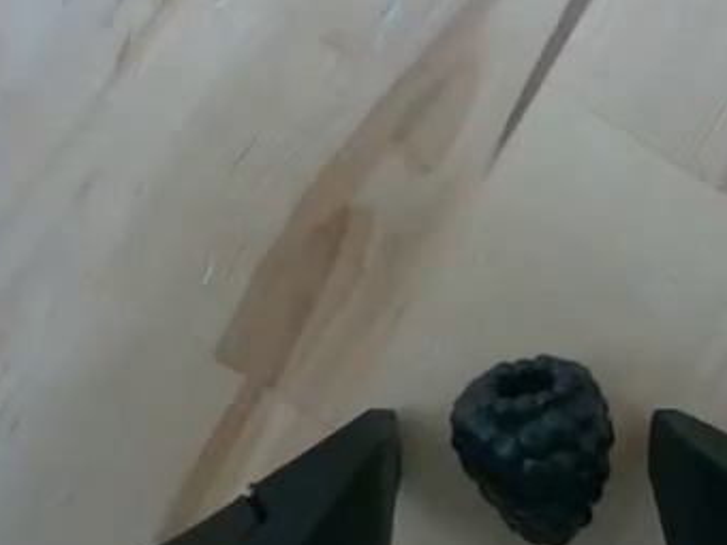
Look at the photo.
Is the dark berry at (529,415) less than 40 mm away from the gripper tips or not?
Yes.
